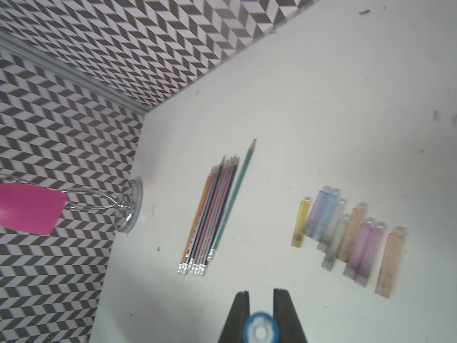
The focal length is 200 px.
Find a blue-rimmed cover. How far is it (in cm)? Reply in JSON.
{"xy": [260, 334], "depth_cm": 6.7}
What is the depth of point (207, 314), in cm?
28.6
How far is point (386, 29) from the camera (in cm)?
21.8
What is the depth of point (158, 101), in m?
0.634
